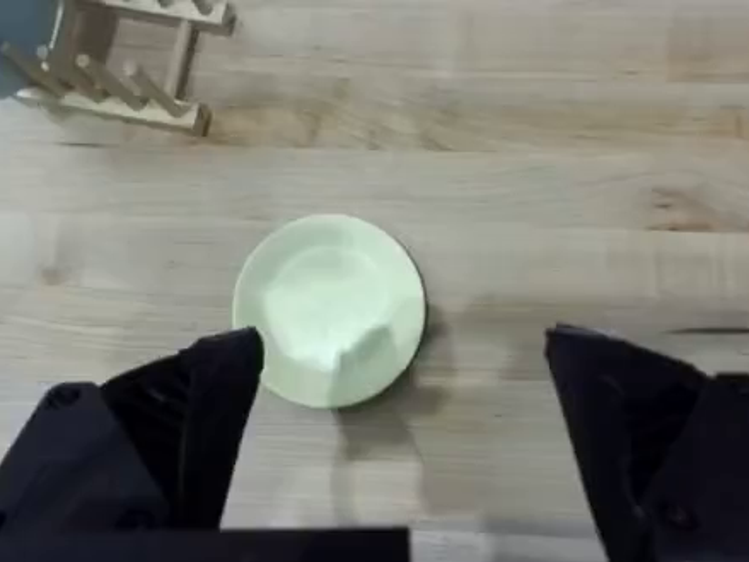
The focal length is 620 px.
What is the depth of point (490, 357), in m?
0.37
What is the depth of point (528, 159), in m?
0.38
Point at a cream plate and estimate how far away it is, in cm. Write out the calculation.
Location: (333, 308)
Opposite edges: (288, 222), (375, 396)
Size in the image = √((375 - 288)² + (396 - 222)²) = 195 px
True size ≈ 11.6 cm
Distance from the camera = focal length · true size / size in the image = 620 · 11.6 / 195 = 36.9 cm
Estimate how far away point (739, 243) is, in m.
0.37
